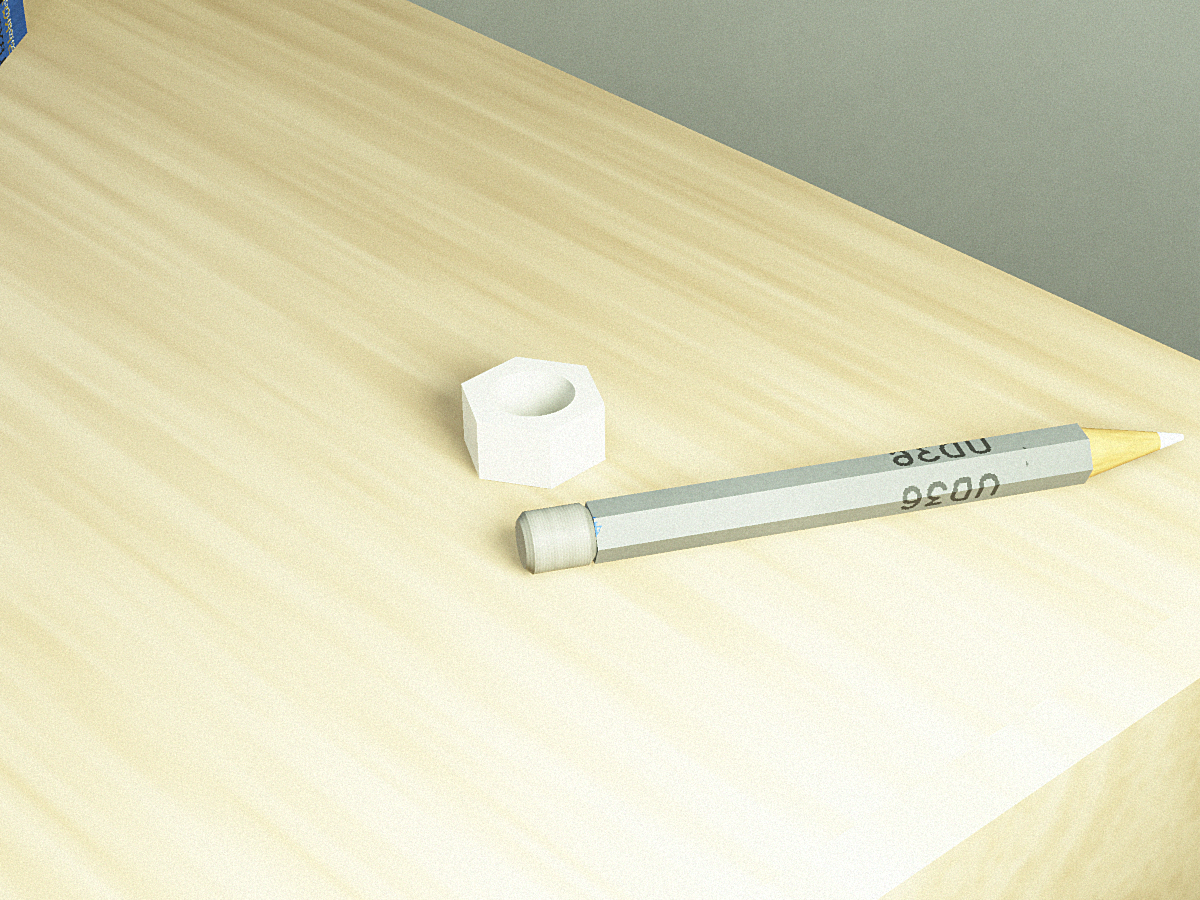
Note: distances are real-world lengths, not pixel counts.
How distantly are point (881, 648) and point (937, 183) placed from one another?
677 millimetres

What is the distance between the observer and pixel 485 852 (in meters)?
0.33

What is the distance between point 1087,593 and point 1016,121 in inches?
25.39

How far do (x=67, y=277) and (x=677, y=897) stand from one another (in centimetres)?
18.4

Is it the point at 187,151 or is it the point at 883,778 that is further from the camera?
the point at 187,151

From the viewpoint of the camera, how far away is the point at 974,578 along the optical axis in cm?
37.8

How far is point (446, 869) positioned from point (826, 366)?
12.9cm

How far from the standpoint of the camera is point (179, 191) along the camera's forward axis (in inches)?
18.96

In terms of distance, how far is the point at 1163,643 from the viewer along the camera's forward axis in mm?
364

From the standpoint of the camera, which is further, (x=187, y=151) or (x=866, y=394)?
(x=187, y=151)

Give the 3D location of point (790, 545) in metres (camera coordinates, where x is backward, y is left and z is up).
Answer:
(-0.386, -0.027, -0.014)

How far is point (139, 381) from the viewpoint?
0.43 meters

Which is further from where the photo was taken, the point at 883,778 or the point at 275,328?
the point at 275,328

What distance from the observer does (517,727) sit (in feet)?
1.16

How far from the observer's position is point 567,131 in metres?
0.50

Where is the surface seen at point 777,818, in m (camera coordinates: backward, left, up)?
(-0.336, -0.022, -0.046)

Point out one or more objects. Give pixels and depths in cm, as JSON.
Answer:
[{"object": "pencil", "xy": [823, 494], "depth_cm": 38.4}]

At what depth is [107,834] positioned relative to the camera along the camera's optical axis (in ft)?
1.10
